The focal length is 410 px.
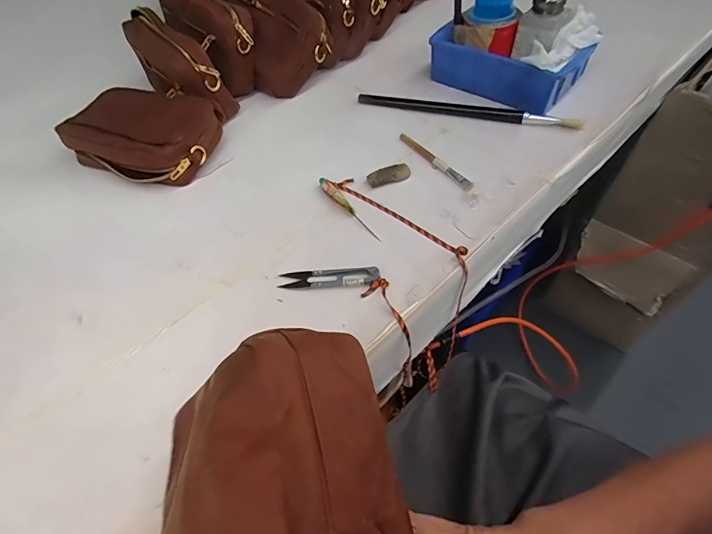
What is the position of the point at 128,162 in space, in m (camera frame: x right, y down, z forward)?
(-0.289, -0.134, 0.520)

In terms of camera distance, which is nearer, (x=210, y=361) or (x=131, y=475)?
(x=131, y=475)

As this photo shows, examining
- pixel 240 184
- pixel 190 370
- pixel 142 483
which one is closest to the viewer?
pixel 142 483

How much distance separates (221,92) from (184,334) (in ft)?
1.177

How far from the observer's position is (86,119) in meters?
0.562

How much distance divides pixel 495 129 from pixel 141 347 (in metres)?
0.491

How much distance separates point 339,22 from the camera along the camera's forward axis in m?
0.628

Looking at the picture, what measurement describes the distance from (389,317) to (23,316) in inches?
14.36

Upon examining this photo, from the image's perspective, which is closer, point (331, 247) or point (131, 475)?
point (131, 475)

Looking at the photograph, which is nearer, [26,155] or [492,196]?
[492,196]

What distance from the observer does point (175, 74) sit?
0.533 metres

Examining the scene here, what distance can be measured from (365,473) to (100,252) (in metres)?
0.416

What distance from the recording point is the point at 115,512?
1.004 ft

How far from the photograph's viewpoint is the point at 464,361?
58.0 centimetres

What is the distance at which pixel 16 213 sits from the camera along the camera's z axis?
0.477 meters

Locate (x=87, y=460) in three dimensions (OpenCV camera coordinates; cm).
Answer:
(-21.4, 15.4, 32.8)

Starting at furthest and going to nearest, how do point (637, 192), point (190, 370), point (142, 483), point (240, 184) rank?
point (637, 192)
point (240, 184)
point (190, 370)
point (142, 483)

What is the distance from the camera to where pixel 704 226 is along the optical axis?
2.487 ft

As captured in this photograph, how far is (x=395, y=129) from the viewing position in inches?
22.28

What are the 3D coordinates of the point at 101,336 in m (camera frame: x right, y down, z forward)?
(-0.246, 0.067, 0.397)

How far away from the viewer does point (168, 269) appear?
1.430 feet

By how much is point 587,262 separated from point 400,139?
670 millimetres

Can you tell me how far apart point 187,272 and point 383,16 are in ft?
1.876
